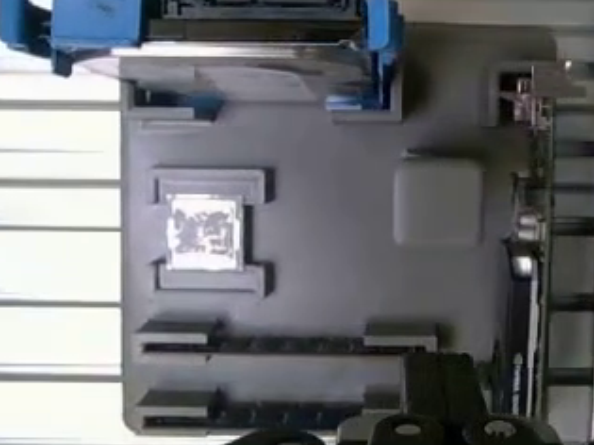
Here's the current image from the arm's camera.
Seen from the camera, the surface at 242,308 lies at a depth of 14.9 inches.
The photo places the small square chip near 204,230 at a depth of 14.4 inches.
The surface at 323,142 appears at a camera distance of 14.4 inches.
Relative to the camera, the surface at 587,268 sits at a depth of 14.4 inches.
